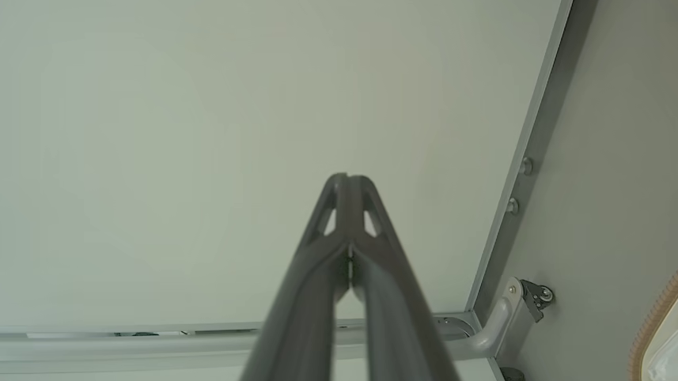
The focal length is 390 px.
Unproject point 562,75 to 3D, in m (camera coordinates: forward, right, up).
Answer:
(0.702, 0.417, 0.213)

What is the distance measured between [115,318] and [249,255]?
0.343 metres

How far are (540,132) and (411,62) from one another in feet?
1.117

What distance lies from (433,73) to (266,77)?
277 mm

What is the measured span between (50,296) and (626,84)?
1.125 m

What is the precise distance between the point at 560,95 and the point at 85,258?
968 millimetres

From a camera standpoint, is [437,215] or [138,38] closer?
[138,38]

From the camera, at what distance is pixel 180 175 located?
0.688 m

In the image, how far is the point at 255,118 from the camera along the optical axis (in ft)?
2.124

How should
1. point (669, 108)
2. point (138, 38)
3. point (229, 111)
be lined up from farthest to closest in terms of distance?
1. point (229, 111)
2. point (138, 38)
3. point (669, 108)

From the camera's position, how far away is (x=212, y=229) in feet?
2.493

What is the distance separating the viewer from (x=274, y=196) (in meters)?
0.736

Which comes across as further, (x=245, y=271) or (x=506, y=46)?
(x=245, y=271)

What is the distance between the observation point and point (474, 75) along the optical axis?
0.642m

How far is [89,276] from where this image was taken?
0.787m

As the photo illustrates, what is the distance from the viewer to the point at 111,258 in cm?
76.9

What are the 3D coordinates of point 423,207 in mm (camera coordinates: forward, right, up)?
(790, 170, -34)

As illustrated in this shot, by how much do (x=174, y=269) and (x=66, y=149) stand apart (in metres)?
0.311

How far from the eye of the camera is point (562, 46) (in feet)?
2.289

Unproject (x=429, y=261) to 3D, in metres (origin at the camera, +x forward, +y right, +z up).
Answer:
(0.873, 0.198, -0.156)

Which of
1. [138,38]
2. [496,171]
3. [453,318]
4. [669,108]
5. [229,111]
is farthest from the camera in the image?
[453,318]

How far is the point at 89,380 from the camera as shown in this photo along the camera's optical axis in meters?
0.754

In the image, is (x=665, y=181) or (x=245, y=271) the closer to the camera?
(x=665, y=181)
